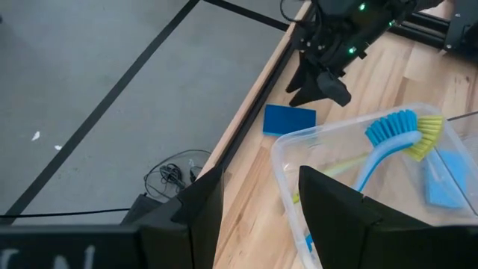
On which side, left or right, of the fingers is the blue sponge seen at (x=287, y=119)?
Right.

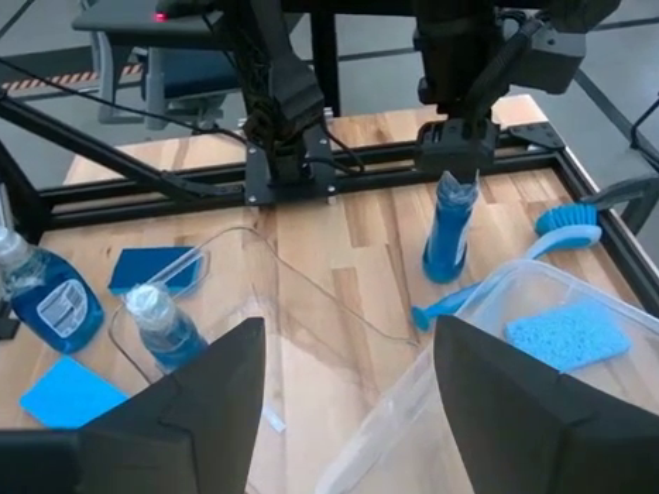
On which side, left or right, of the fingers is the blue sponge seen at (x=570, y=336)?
Right.

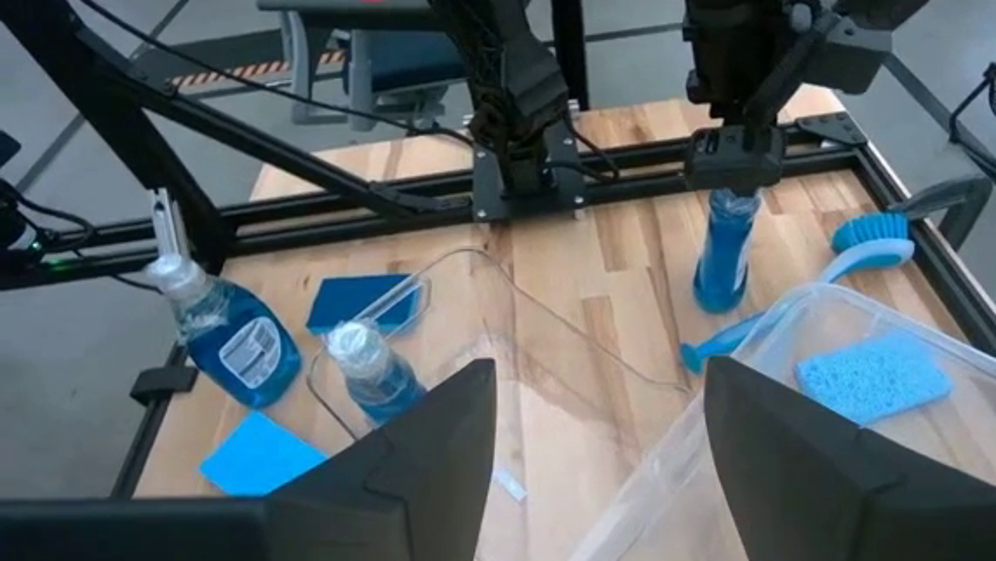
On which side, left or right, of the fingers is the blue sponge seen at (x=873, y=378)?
Right.

